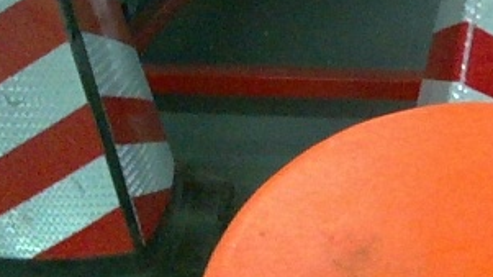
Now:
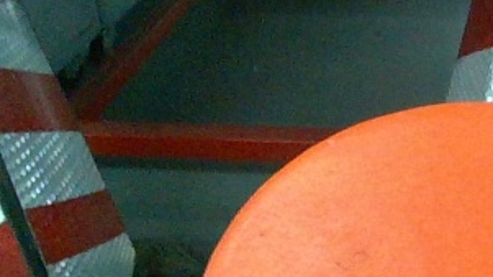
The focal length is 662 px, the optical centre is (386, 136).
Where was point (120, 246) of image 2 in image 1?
[165, 149]
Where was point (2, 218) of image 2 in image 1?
[84, 101]
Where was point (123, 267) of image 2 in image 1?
[168, 167]
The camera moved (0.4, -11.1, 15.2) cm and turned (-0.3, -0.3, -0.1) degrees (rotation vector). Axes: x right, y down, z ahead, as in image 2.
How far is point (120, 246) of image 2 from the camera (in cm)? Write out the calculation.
Same point in image 1: (165, 149)
Lens distortion: small
Without the rotation = (165, 149) rotated by (0.3, 0.3, 0.1) degrees = (169, 145)
Disparity in y = 145 - 246 = -101 px
Pixels from centre = 145 - 136 = 9 px
Depth = (focal length · move down - pixels from centre · move ahead) / disparity = (662 · (-11.1) - 9 · 15.2) / (-101) = (-7348.2 - 136.8) / (-101) = -7485 / (-101) = 74.1 cm
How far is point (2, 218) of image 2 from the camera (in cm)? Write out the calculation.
Same point in image 1: (84, 101)
Lens distortion: small
Without the rotation = (84, 101) rotated by (0.3, 0.3, 0.1) degrees = (88, 97)
Disparity in y = 97 - 218 = -121 px
Pixels from centre = 97 - 136 = -39 px
Depth = (focal length · move down - pixels from centre · move ahead) / disparity = (662 · (-11.1) - (-39) · 15.2) / (-121) = (-7348.2 - (-592.8)) / (-121) = -6755.4 / (-121) = 55.8 cm
